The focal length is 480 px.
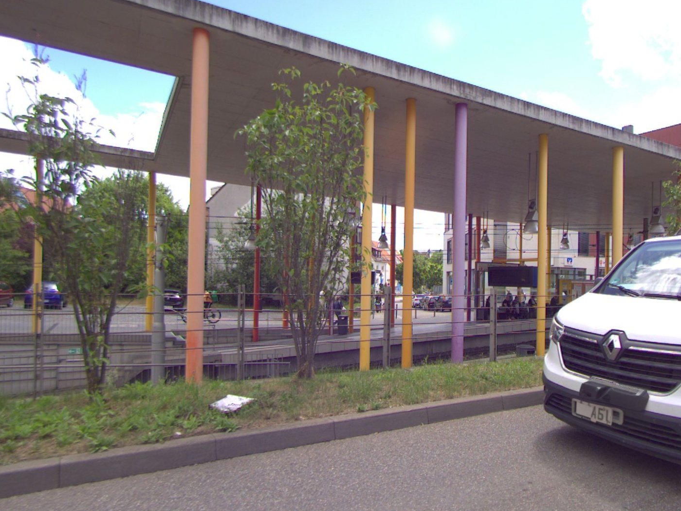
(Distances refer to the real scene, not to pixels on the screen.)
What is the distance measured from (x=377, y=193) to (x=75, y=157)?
19.4 metres

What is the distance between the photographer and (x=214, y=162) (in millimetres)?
18937

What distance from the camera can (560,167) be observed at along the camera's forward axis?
1644cm

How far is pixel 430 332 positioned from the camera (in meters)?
22.2

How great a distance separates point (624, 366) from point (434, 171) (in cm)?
1466

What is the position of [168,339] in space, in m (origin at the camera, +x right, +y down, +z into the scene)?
(-6.50, 3.08, 18.71)

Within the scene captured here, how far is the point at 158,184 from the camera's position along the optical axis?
161 feet

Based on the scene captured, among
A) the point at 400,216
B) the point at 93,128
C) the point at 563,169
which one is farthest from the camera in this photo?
the point at 563,169

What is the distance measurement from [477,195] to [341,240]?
18.1 m

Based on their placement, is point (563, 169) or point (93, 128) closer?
point (93, 128)

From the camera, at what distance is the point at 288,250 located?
5.28 meters

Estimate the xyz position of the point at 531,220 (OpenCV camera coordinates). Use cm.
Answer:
(585, -102, 1429)

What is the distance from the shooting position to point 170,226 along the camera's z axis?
37.7m

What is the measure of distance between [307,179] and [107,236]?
211 centimetres

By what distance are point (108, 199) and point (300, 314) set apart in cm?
219

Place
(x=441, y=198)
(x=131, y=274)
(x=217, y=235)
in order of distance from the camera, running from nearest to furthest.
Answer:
(x=131, y=274) → (x=441, y=198) → (x=217, y=235)

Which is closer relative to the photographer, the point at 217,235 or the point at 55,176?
the point at 55,176

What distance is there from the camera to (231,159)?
18027mm

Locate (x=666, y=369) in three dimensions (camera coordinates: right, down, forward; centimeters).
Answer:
(273, 91, 380)

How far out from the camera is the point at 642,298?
171 inches

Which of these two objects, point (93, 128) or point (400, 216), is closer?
point (93, 128)

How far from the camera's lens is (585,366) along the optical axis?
4.15 meters

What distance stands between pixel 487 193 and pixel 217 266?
24067 millimetres
